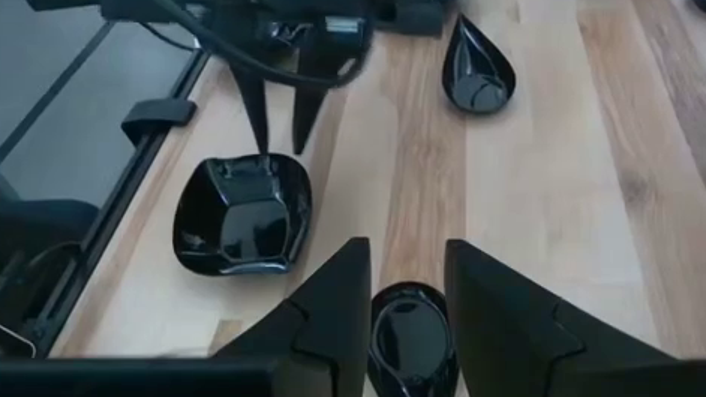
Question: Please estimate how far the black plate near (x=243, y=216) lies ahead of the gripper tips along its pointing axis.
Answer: Still 185 millimeters.

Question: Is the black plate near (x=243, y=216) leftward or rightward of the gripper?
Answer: left

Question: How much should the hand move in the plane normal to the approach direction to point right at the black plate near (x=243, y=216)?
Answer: The gripper should go 86 millimeters to the left and 78 millimeters down.

